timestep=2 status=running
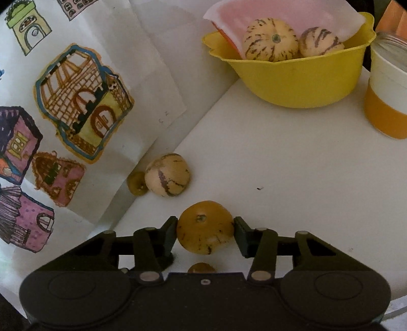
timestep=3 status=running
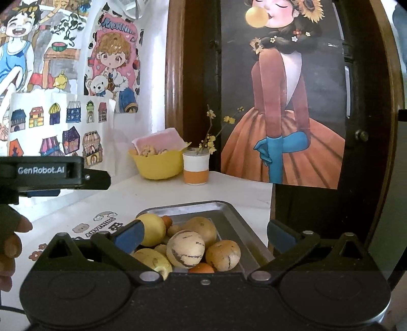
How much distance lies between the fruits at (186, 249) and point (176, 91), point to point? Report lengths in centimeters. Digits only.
62.1
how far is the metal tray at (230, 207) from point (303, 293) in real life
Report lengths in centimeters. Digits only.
36.0
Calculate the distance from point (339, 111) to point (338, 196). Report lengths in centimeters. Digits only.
40.2
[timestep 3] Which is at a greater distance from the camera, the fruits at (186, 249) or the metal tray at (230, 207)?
metal tray
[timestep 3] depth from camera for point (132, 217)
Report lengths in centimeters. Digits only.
38.8
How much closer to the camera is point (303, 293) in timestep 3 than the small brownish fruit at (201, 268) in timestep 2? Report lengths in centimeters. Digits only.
8.5
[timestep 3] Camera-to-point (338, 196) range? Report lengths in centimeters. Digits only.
75.9
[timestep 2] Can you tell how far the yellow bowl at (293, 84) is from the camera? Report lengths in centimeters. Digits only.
15.4
